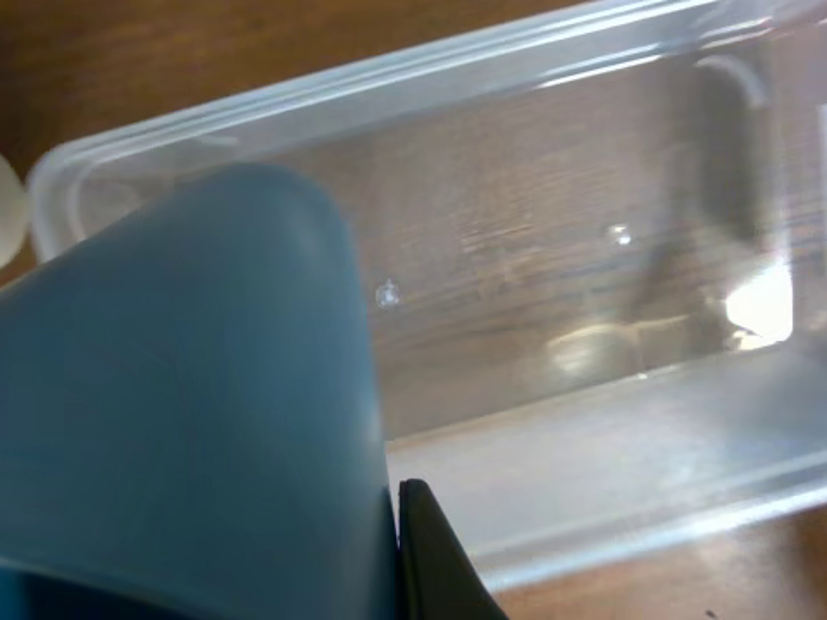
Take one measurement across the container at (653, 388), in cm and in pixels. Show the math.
Real span ≈ 18.7 cm
Opposite edges: (465, 36), (603, 561)
Span in the image = √((603 − 465)² + (561 − 36)²) = 543 px
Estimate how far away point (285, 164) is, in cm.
26.0
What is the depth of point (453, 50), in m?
0.162
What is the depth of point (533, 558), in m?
0.210
